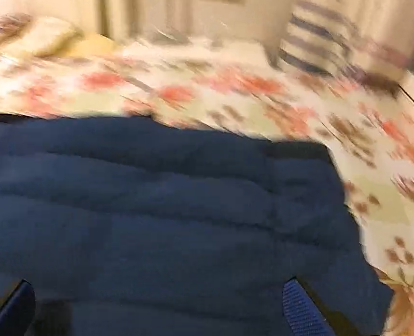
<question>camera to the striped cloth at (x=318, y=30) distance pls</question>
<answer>30.3 in</answer>
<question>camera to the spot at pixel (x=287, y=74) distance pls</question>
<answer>19.1 in</answer>
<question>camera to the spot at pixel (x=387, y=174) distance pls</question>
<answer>11.9 in</answer>
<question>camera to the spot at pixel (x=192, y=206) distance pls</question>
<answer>6.5 in</answer>
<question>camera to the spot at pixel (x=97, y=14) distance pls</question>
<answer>41.5 in</answer>
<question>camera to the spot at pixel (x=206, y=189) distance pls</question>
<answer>7.0 in</answer>
